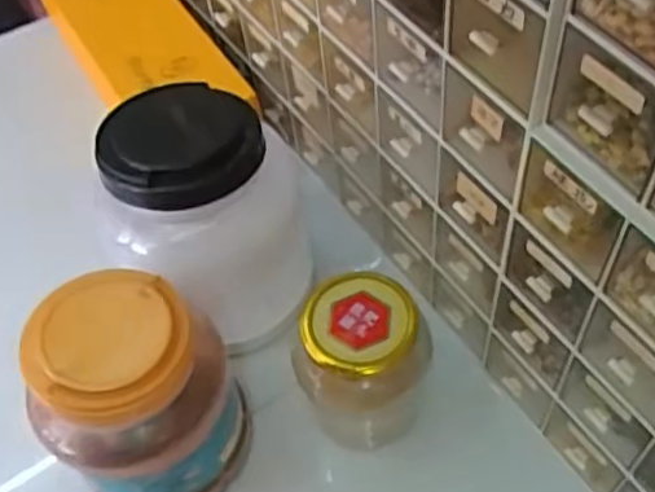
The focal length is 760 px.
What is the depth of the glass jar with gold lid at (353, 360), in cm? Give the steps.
Opposite edges: (361, 270), (361, 450)
True size ≈ 14.3 cm
Size in pixels = 450 - 270 = 180 px
Distance = focal length · true size / size in pixels = 760 · 14.3 / 180 = 60.4 cm
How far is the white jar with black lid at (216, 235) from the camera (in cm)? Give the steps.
Opposite edges: (230, 92), (231, 353)
True size ≈ 21.8 cm
Size in pixels = √((231 - 230)² + (353 - 92)²) = 261 px
Distance = focal length · true size / size in pixels = 760 · 21.8 / 261 = 63.5 cm
